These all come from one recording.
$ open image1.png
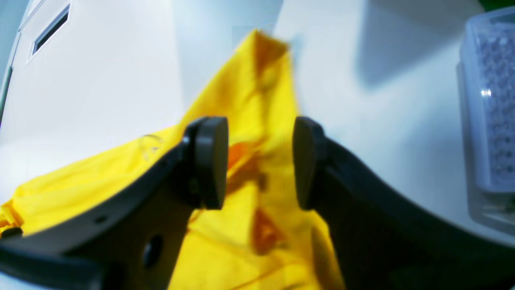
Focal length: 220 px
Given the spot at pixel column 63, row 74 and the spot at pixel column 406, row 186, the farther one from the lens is the spot at pixel column 63, row 74.
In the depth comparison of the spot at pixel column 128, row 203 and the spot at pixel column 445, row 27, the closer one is the spot at pixel column 128, row 203.
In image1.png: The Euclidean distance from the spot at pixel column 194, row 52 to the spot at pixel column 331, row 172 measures 0.293 m.
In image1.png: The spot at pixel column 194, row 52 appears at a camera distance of 0.306 m.
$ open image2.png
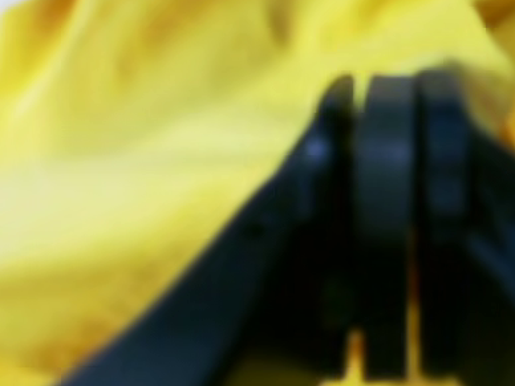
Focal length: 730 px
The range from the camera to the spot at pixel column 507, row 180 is 0.088 m.
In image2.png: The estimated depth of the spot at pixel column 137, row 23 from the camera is 0.273 m.
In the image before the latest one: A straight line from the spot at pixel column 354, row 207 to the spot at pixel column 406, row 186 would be 0.156 m long.
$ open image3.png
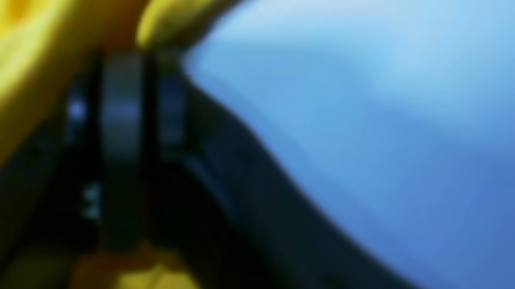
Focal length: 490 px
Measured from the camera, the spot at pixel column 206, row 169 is 0.083 m away.
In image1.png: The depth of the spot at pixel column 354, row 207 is 0.065 m.
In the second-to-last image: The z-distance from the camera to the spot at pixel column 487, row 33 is 0.211 m.
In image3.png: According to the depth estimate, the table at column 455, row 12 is 0.114 m from the camera.
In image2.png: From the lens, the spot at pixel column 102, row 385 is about 0.068 m away.
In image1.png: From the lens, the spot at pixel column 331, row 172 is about 0.074 m away.
